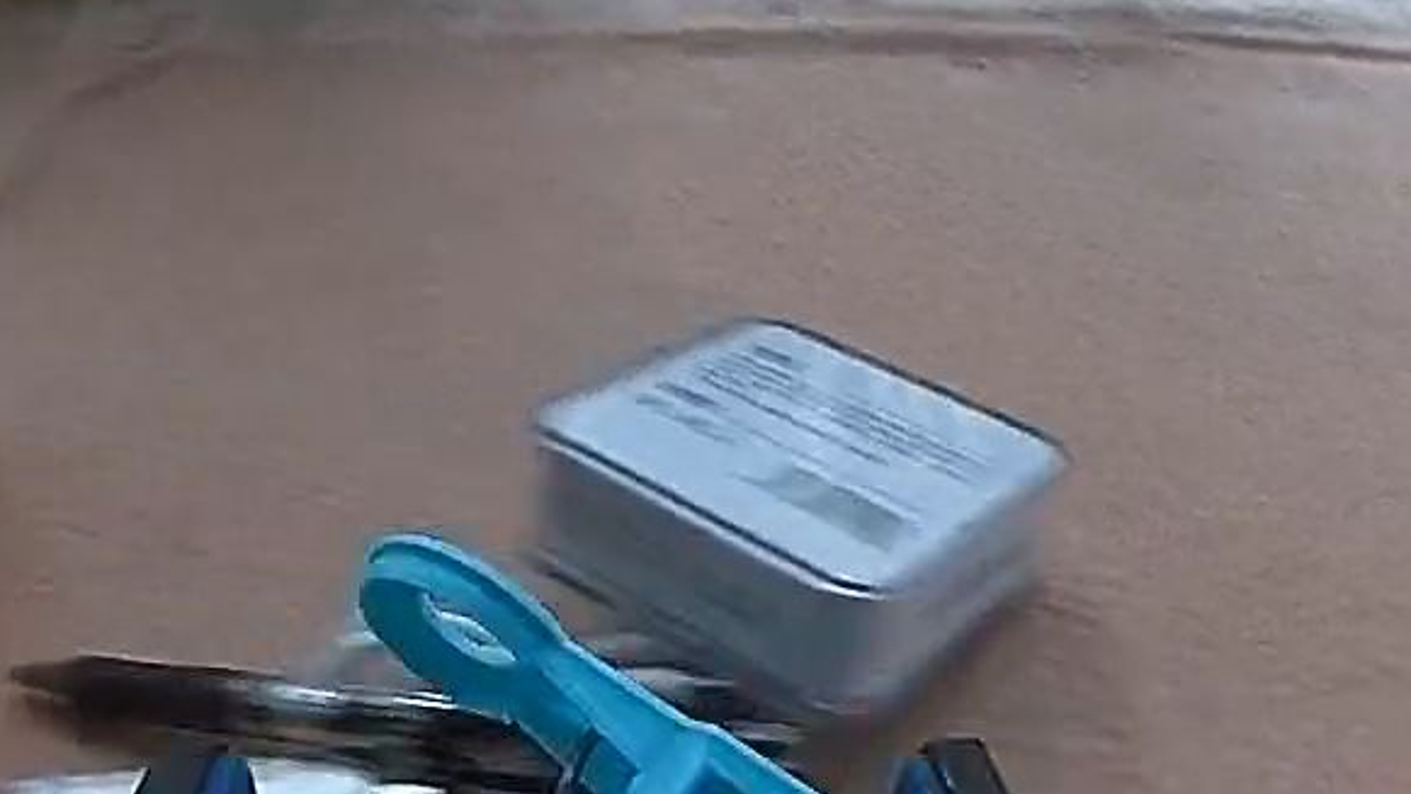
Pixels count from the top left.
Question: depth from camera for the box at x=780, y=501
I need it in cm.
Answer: 22.3 cm

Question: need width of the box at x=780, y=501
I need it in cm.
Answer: 8.0 cm

